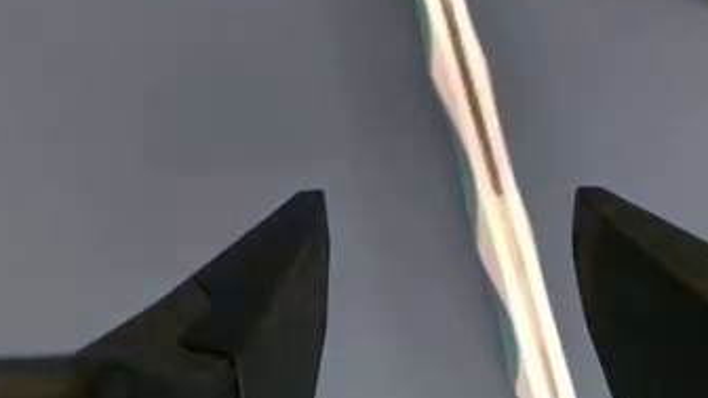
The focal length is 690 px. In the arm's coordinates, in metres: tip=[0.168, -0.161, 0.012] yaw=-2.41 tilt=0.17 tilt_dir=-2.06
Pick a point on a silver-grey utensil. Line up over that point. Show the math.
Silver-grey utensil: pixel (475, 161)
Spot straight below the gripper: (415, 178)
Error right in the image ~ 0.011 m
Error up in the image ~ 0.003 m
Image right, in the arm's axes = (cos(yaw), sin(yaw)) = (cos(-2.41), sin(-2.41)) = (-0.744, -0.668)
Image up, in the arm's axes = (-sin(yaw), cos(yaw)) = (0.668, -0.744)
Move = error right * image right + error up * image up = 0.011 * (-0.744, -0.668) + 0.003 * (0.668, -0.744) = (-0.006, -0.010) m
Target = tip + move = (0.168, -0.161) + (-0.006, -0.010) = (0.162, -0.171) m
Length of the move = sqrt((-0.006)**2 + (-0.010)**2) = 0.012 m
Lined up to begin with (within 0.02 m)? 0.012 < 0.02, so yes
